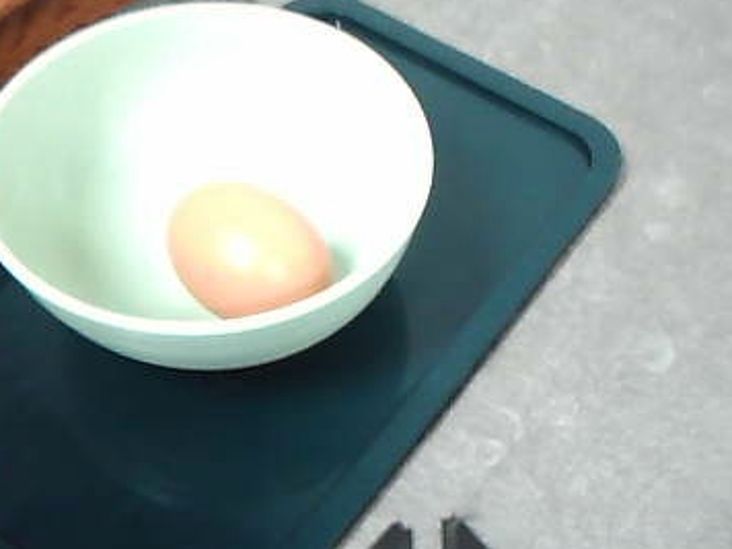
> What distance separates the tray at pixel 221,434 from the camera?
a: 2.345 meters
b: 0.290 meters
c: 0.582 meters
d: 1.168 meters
b
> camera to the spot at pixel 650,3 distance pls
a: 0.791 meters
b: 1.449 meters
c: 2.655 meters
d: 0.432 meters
d
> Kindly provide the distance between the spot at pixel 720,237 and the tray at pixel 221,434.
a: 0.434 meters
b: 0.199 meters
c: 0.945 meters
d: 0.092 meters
b
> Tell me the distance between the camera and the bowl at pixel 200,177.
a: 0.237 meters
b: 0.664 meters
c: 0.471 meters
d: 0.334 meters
d
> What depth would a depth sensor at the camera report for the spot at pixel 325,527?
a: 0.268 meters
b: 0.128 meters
a
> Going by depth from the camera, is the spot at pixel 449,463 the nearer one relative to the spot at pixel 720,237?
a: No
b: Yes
b
